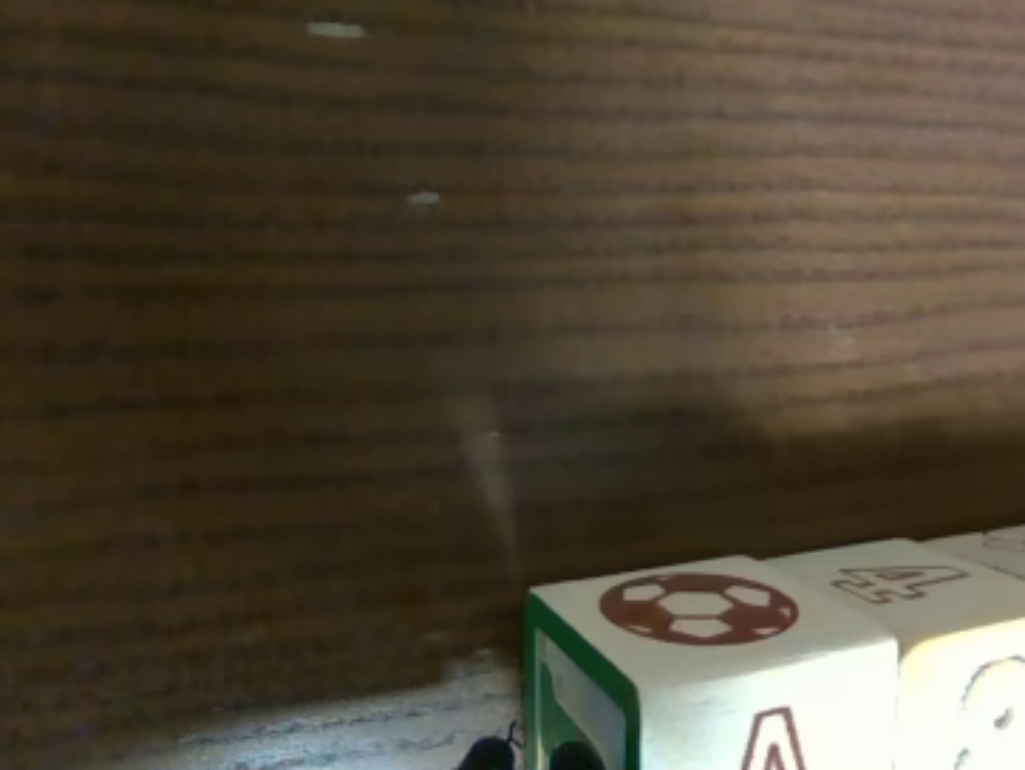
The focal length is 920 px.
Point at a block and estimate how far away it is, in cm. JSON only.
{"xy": [703, 669], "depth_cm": 8.8}
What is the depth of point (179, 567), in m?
0.093
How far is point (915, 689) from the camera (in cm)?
9.6
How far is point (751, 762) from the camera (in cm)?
8.9
